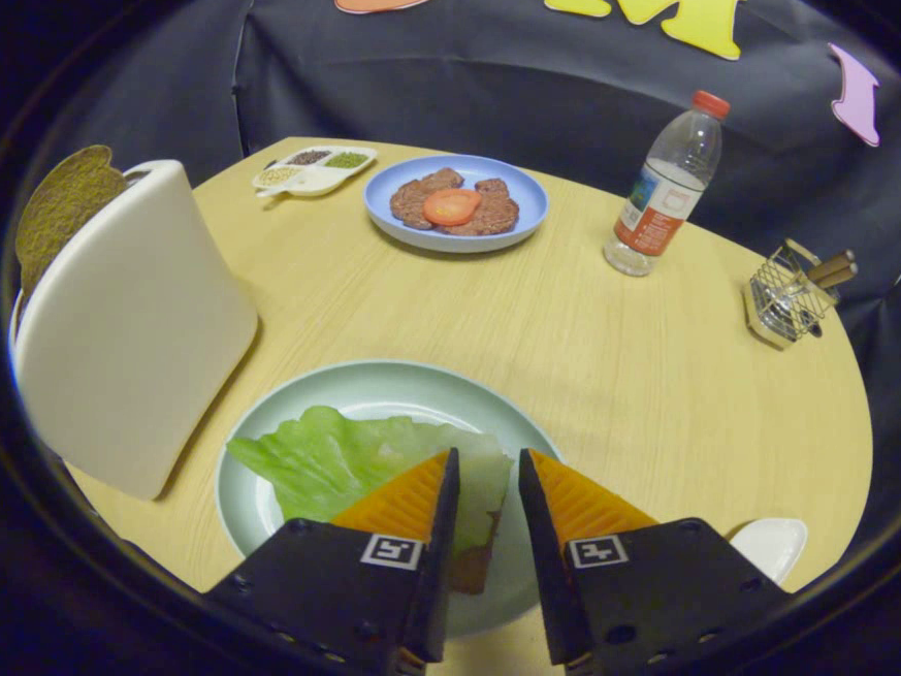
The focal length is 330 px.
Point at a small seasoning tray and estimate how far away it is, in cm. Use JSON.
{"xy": [314, 169], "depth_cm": 37.1}
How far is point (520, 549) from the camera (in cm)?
13.2
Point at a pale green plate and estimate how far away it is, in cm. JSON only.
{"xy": [404, 381], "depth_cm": 19.2}
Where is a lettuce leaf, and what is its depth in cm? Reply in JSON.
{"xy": [320, 458], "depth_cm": 13.8}
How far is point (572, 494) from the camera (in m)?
0.099
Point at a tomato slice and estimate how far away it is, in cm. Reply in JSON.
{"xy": [450, 206], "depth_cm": 32.5}
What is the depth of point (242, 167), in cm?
41.5
